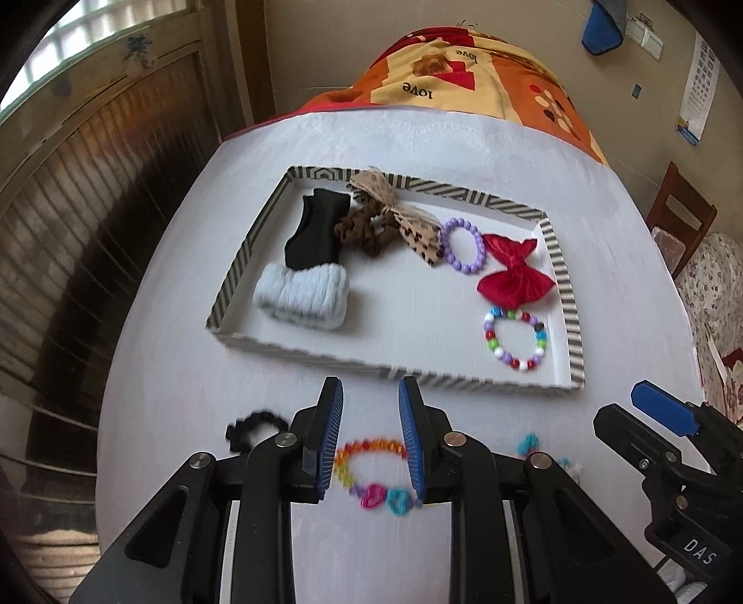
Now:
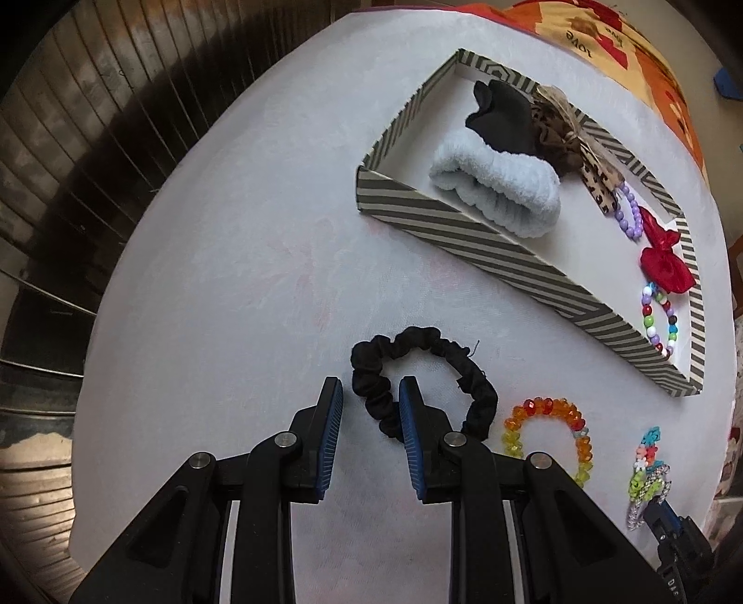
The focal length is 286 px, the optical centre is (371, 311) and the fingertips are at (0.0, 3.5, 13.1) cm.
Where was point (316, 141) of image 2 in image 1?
[194, 301]
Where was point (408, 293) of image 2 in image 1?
[256, 389]
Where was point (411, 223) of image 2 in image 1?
[247, 347]
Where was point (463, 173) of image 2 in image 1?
[271, 303]
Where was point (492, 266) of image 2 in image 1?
[302, 360]
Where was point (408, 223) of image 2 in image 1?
[246, 348]
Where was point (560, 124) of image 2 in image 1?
[373, 205]
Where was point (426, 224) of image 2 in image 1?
[253, 347]
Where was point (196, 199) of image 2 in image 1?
[138, 350]
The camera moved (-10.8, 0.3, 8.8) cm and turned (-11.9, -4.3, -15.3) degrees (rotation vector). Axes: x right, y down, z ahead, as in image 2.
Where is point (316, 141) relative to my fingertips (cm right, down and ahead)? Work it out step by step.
Same point in image 1: (194, 301)
Lens distortion: too large to triangulate
Estimated depth ≈ 17.0 cm
Right of the camera ≈ -3.9 cm
Down from the camera ≈ -11.8 cm
Offset = (right, down, depth) - fingertips = (-3.9, -11.8, 17.0) - (0.0, 3.5, 13.1) = (-3.9, -15.3, 3.9) cm
Between the fingers? no
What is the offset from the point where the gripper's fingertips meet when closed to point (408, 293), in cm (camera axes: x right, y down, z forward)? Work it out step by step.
Same point in image 1: (256, 389)
Lens distortion: too large to triangulate
Estimated depth ≈ 14.6 cm
Right of the camera = (x - centre x) * depth / focal length = (408 - 371) * 14.6 / 286 = 1.9 cm
Down from the camera = (y - centre y) * depth / focal length = (293 - 311) * 14.6 / 286 = -0.9 cm
Offset = (right, down, depth) - fingertips = (1.9, -0.9, 14.6) - (0.0, 3.5, 13.1) = (1.9, -4.4, 1.5) cm
Between the fingers? no
